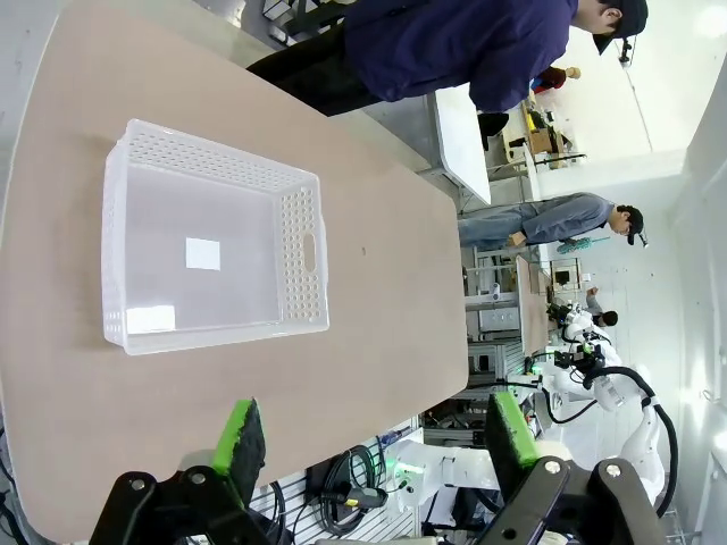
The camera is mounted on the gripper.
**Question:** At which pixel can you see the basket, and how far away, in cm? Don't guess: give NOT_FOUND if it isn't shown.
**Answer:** x=298, y=256, 55.5 centimeters

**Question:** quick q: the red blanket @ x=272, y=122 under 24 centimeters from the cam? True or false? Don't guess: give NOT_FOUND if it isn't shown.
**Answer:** NOT_FOUND

